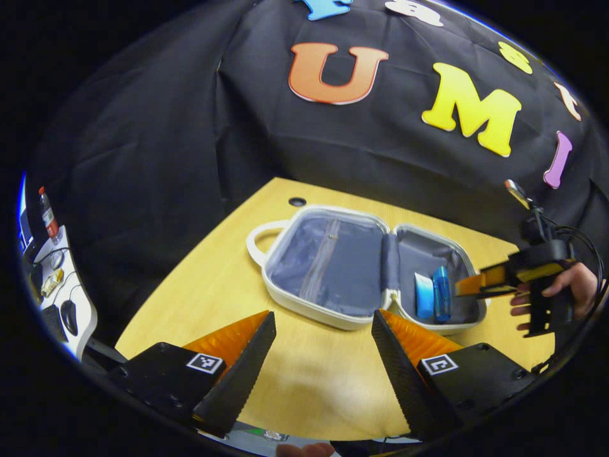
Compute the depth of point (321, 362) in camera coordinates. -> Point (321, 362) sits about 0.228 meters away.
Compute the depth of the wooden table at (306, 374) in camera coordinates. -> The wooden table at (306, 374) sits about 0.209 meters away.
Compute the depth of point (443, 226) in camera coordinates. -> Point (443, 226) sits about 0.576 meters away.
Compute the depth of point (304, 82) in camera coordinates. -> Point (304, 82) sits about 0.463 meters away.
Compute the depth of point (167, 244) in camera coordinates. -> Point (167, 244) sits about 0.621 meters away.
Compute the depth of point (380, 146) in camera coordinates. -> Point (380, 146) sits about 0.529 meters away.
